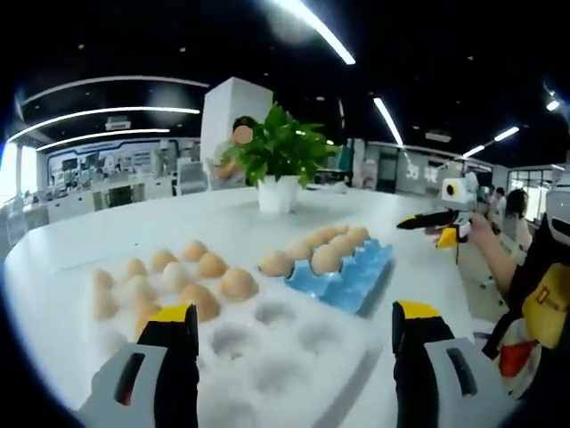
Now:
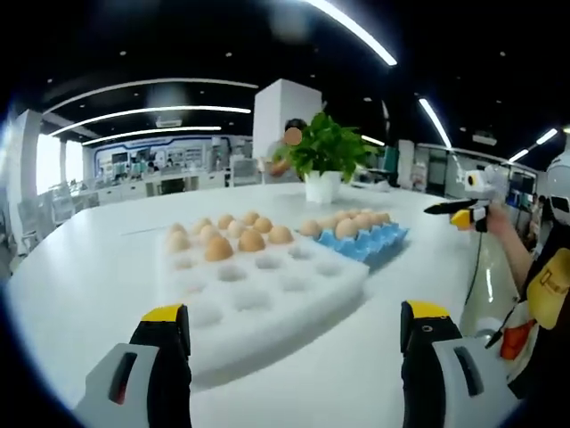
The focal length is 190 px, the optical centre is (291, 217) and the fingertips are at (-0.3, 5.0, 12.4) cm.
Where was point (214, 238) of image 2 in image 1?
[145, 301]
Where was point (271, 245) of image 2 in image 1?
[228, 304]
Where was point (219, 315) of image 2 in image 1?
out of view
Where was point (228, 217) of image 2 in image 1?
[165, 253]
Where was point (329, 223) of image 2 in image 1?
[301, 250]
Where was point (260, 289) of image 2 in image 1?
[228, 394]
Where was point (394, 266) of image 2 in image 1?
[387, 297]
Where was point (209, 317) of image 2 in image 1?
out of view
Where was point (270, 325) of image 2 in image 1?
out of view
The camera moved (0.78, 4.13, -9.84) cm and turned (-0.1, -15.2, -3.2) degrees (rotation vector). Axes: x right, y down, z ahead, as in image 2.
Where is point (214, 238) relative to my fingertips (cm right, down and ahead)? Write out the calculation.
Match in image 1: (145, 301)
Lens distortion: too large to triangulate
Depth ≈ 24.6 cm
Right of the camera ≈ -10.6 cm
Down from the camera ≈ 2.9 cm
From the fingertips = (right, down, depth) − fingertips = (-10.6, 2.9, 24.6) − (-0.3, 5.0, 12.4) = (-10.3, -2.1, 12.2) cm
Between the fingers? no
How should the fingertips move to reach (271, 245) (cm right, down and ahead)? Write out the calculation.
Match in image 1: (228, 304)
Lens distortion: too large to triangulate
Depth ≈ 28.0 cm
Right of the camera = (x − centre x) × depth ÷ focal length = (271 − 291) × 28.0 ÷ 190 = -2.9 cm
Down from the camera = (y − centre y) × depth ÷ focal length = (245 − 217) × 28.0 ÷ 190 = 4.1 cm
From the fingertips = (right, down, depth) − fingertips = (-2.9, 4.1, 28.0) − (-0.3, 5.0, 12.4) = (-2.6, -0.9, 15.6) cm
Between the fingers? no
